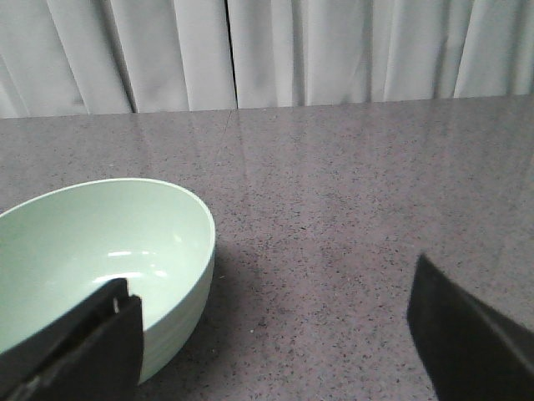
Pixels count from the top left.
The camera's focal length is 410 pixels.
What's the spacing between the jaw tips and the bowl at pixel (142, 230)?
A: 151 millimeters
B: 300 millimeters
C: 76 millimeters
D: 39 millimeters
B: 300 millimeters
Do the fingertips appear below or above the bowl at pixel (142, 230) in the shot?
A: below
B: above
A: below
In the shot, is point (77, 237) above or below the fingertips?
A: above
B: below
A: above
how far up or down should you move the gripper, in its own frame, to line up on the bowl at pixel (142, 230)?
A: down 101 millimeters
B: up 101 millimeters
A: down 101 millimeters
